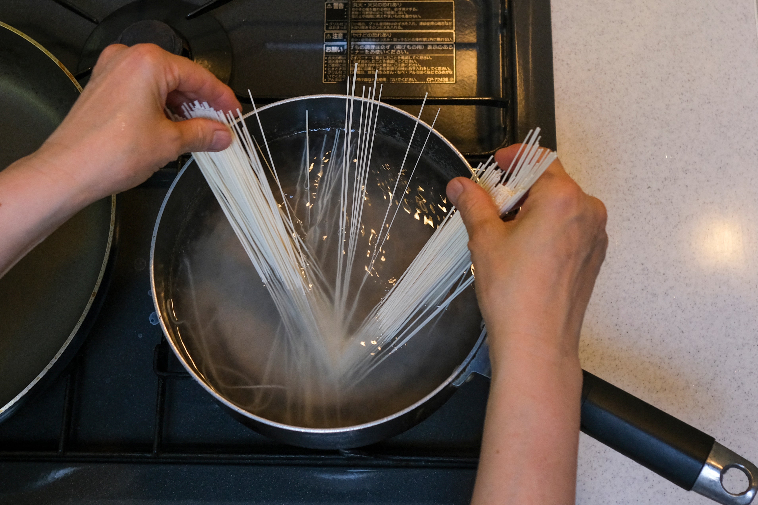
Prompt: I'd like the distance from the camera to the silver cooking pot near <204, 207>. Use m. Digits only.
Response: 0.486

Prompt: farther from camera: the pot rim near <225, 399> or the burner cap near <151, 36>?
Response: burner cap

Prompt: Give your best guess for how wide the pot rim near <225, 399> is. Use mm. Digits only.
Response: 200

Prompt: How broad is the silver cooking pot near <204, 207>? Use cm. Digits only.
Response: 24.9

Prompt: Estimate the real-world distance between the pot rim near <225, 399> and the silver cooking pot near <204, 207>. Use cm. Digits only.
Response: 16.6

